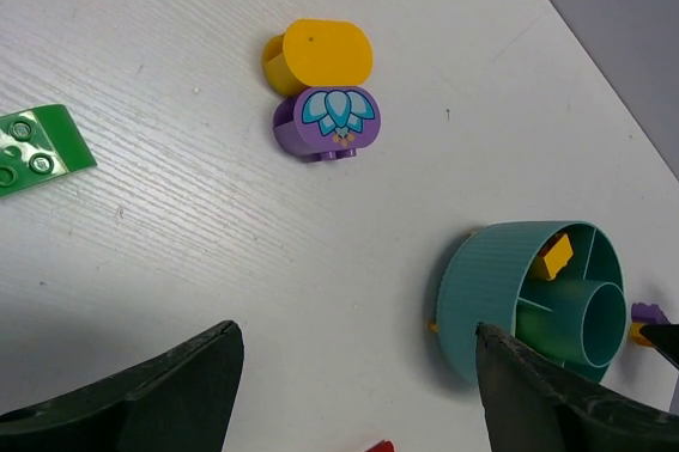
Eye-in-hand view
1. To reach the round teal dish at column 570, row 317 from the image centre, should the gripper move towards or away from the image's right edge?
towards
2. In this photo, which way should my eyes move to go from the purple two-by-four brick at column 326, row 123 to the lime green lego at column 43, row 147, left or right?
left
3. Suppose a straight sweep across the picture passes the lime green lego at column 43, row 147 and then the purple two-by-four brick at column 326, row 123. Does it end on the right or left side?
right
